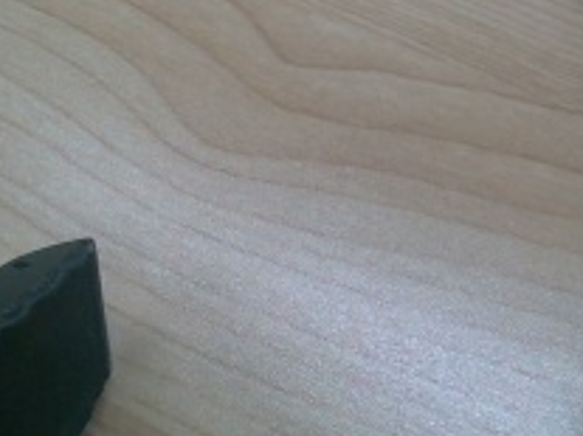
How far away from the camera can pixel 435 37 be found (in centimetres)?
12.8

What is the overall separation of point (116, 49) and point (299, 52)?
0.04 metres

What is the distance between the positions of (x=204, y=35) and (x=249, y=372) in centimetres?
7.3

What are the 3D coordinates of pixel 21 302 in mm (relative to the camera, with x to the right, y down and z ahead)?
(-29, 9, 69)

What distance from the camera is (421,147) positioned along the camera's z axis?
0.12 metres

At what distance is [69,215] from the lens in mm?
114

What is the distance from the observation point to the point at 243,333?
0.331 ft

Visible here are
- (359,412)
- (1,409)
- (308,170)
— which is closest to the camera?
(1,409)

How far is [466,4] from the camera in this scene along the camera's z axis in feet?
0.43

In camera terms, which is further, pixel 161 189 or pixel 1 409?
pixel 161 189

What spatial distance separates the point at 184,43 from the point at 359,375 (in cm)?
7.9

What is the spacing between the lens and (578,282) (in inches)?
3.94

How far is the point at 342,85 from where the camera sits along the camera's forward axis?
12.3 centimetres

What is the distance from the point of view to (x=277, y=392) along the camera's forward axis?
96 millimetres

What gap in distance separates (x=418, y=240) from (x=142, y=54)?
0.230 feet

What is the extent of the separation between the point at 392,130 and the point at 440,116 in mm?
10

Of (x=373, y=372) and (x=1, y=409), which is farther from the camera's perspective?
(x=373, y=372)

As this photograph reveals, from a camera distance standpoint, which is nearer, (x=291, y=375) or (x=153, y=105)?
(x=291, y=375)

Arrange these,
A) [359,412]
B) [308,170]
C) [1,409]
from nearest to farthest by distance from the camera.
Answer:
[1,409] → [359,412] → [308,170]

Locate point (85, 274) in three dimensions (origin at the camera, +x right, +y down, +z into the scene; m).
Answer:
(-0.026, 0.007, 0.080)

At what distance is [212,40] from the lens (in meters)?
0.13

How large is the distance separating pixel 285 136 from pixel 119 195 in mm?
33

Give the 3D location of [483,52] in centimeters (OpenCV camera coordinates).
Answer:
(4.0, -3.5, 12.5)
